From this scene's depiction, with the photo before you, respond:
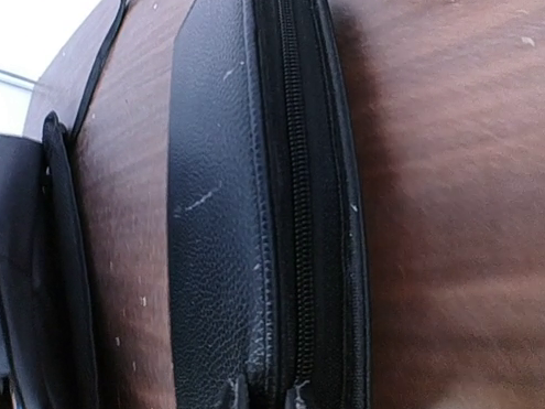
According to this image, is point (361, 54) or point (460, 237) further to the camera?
point (361, 54)

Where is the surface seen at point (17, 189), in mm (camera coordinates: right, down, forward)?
(-235, -13, 288)

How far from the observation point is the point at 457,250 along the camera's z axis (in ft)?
0.369

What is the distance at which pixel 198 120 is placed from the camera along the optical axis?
14.9cm

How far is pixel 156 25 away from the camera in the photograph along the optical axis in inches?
11.16

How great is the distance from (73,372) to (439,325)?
252mm

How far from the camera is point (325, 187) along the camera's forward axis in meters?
0.118

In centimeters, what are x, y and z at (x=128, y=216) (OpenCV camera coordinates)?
(-10.1, 0.9, 24.9)

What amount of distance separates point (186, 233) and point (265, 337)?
0.066 metres

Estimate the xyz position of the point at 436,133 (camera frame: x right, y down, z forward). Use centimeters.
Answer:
(5.9, -2.5, 12.3)

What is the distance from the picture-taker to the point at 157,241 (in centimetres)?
22.0

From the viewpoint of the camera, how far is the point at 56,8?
0.466 metres

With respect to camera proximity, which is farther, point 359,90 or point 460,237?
point 359,90

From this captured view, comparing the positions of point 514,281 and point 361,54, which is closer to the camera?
point 514,281

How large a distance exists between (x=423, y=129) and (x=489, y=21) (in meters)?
0.051

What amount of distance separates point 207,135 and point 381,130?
0.220 ft

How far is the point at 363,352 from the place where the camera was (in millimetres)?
102

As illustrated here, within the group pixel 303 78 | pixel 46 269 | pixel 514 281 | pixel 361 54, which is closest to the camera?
pixel 514 281

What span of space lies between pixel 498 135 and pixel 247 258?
9.2cm

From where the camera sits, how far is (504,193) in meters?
0.105

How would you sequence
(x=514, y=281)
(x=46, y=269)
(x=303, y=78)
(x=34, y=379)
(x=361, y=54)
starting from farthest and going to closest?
(x=46, y=269) > (x=34, y=379) > (x=361, y=54) > (x=303, y=78) > (x=514, y=281)

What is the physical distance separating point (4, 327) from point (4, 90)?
26.17 inches

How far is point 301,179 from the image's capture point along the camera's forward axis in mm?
115
